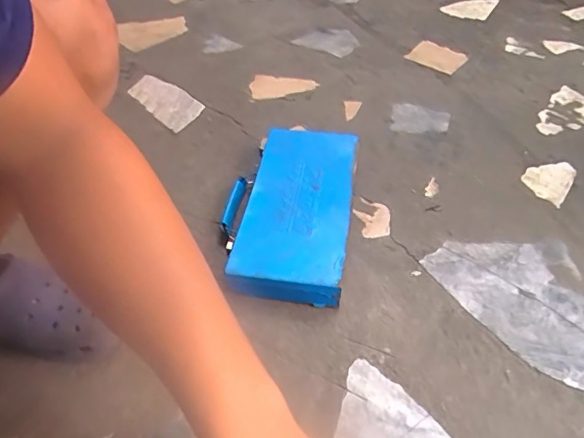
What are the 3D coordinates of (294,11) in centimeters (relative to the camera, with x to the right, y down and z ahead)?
(0.7, -54.2, 125.0)

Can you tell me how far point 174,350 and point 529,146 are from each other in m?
0.782

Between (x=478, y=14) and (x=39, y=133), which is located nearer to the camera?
(x=39, y=133)

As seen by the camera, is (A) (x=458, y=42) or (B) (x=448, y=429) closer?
(B) (x=448, y=429)

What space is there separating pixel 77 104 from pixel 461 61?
0.954 meters

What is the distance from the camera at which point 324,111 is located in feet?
3.075

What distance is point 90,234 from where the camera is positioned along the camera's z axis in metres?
0.320

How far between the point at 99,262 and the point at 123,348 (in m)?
0.312

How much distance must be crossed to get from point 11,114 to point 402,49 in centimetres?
95.2

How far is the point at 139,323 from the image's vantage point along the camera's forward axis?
30.5 centimetres

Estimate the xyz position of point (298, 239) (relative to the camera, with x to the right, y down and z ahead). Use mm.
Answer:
(9, 28, 646)

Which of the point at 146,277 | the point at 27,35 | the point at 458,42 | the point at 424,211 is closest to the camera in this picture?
the point at 27,35

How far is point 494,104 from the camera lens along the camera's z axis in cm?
95.2

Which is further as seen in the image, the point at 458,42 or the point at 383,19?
the point at 383,19

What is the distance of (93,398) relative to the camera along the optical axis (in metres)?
0.548

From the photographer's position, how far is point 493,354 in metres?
0.573

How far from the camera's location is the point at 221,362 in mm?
282

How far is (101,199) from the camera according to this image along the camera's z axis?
32.5cm

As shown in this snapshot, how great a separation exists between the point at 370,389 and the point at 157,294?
33.2 centimetres

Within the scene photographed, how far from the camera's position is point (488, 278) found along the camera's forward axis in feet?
2.119

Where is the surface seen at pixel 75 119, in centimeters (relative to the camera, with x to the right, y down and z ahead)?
(-14.8, -6.8, 32.7)

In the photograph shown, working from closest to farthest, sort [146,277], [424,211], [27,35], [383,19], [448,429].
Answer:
1. [27,35]
2. [146,277]
3. [448,429]
4. [424,211]
5. [383,19]

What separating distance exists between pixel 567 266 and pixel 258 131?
540 mm
